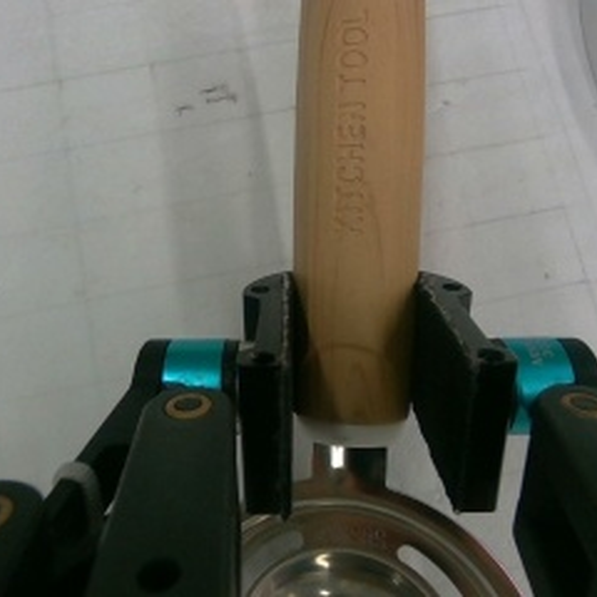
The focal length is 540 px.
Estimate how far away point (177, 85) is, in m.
0.138
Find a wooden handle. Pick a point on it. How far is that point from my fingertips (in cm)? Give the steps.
Where the fingertips would meet: pixel (338, 329), depth: about 11.2 cm
Wooden handle: pixel (359, 90), depth: about 8.6 cm
Ahead = object depth - fingertip depth = 8.6 - 11.2 = -2.6 cm
Right of the fingertips: about 0.1 cm
Down from the fingertips: about -3.9 cm
Total distance = sqrt(ahead^2 + right^2 + down^2) = sqrt((-2.6)^2 + 0.1^2 + (-3.9)^2) = 4.7 cm
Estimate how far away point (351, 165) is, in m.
0.086
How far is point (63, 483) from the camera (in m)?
0.062
